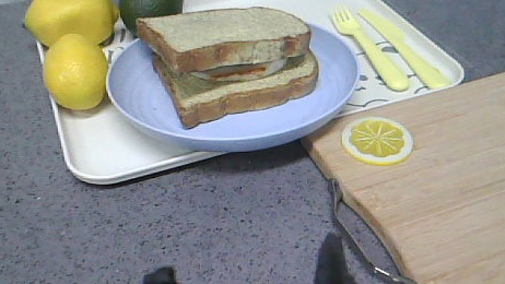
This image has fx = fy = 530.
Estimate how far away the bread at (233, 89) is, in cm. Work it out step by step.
Real size: about 13.1 cm
Edge pixels: (167, 91), (313, 88)
Size in pixels = sqrt((313 - 167)^2 + (91 - 88)^2) = 146 px
Distance from the camera = focal length * real size / size in pixels = 530 * 13.1 / 146 = 47.6 cm
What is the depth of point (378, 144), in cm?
43.4
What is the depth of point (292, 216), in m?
0.41
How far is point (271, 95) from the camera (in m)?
0.47
